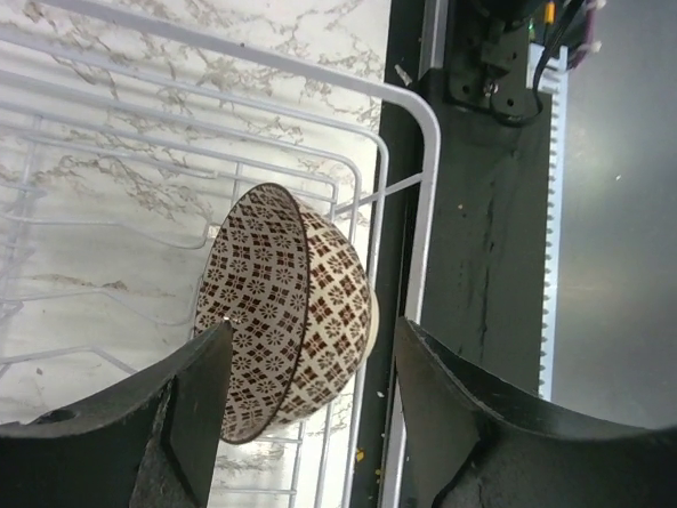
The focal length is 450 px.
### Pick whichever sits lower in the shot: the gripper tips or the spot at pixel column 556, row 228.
the gripper tips

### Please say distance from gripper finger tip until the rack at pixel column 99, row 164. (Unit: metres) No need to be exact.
approx. 0.19 m

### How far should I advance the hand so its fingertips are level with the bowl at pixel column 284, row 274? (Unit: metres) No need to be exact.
approx. 0.08 m

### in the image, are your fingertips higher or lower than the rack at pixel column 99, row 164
lower

